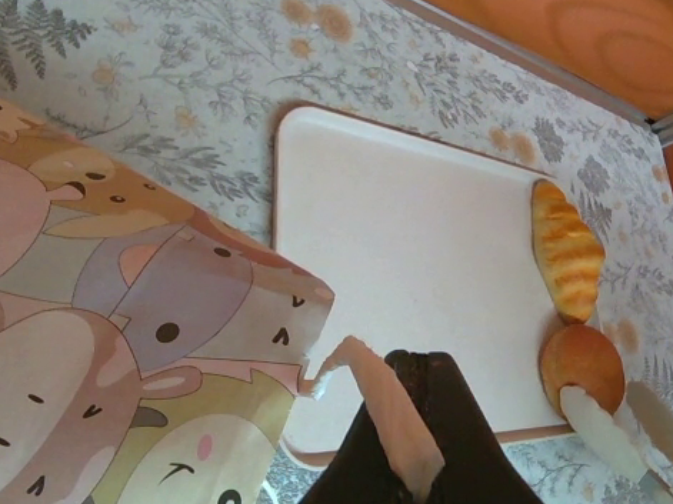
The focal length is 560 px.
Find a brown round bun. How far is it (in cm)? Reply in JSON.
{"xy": [579, 357], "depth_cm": 51.4}
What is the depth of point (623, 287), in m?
0.677
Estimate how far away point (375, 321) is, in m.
0.435
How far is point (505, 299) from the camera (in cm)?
53.7
